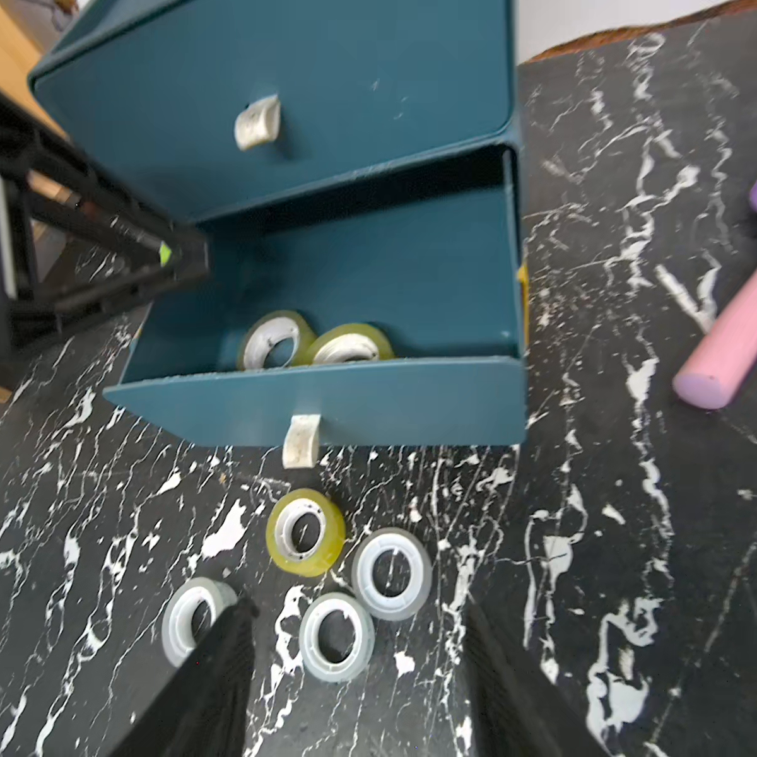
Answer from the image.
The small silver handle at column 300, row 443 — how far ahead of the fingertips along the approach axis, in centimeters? 8.7 centimeters.
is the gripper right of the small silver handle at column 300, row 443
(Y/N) Y.
